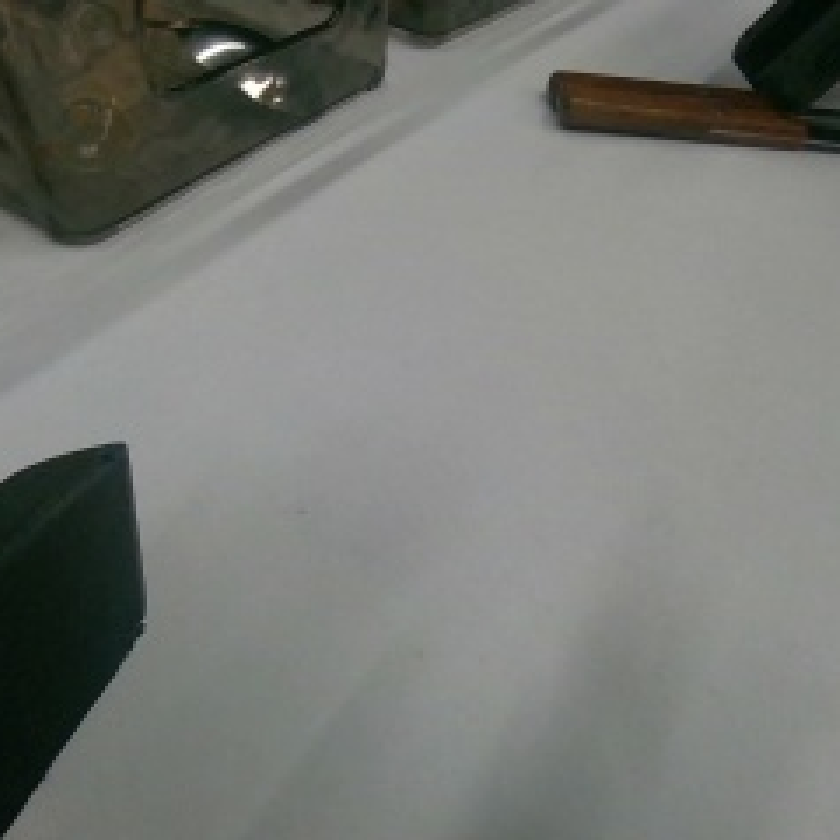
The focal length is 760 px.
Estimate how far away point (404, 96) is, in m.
0.293
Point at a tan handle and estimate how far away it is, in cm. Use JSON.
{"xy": [603, 103], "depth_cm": 28.2}
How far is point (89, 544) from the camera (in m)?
0.073
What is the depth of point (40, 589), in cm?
6.5
